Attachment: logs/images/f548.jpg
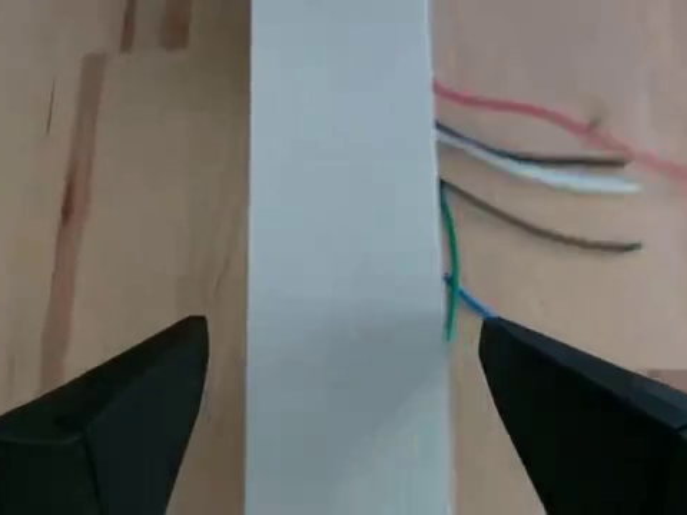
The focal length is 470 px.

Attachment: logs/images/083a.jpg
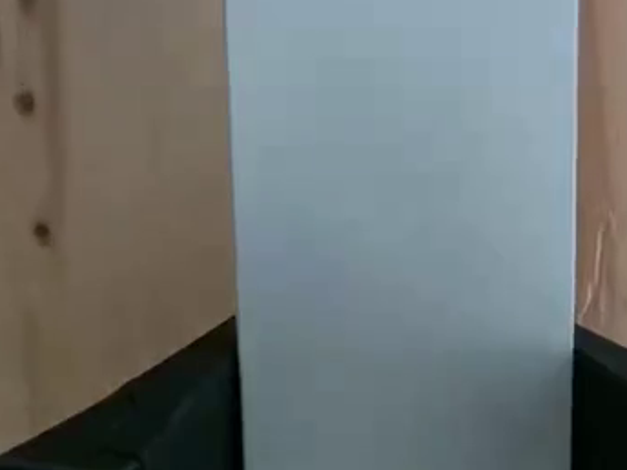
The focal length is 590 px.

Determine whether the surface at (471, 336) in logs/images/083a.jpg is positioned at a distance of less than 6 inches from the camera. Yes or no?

Yes

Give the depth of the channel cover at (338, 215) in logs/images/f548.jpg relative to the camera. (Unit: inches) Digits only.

4.6

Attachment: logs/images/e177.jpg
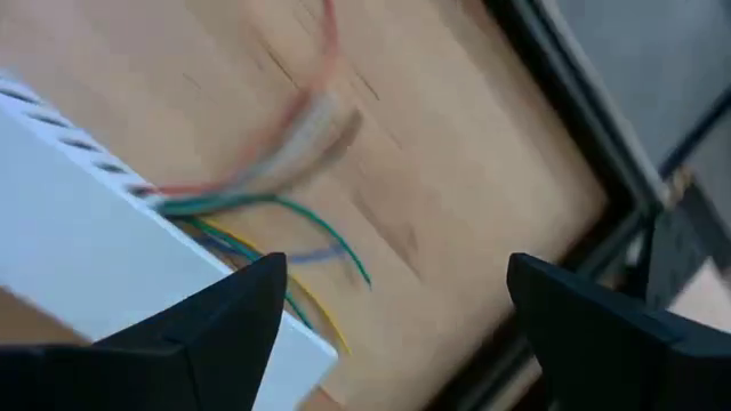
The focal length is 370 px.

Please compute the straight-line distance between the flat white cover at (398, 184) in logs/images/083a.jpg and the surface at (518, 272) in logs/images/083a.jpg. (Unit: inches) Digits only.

0.8

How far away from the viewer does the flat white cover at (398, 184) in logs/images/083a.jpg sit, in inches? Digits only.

3.2

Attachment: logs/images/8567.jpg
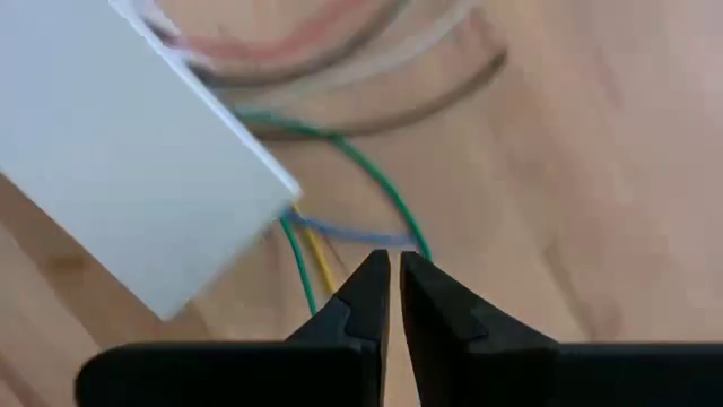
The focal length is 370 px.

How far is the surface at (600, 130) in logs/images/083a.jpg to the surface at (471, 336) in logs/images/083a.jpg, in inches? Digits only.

2.7

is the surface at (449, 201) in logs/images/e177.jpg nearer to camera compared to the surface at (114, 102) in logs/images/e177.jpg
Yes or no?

No

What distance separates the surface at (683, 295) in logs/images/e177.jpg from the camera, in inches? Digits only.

11.6

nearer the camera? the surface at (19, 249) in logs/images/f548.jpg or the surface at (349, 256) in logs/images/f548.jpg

surface at (349, 256) in logs/images/f548.jpg

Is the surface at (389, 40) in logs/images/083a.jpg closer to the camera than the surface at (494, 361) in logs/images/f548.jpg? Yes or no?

Yes

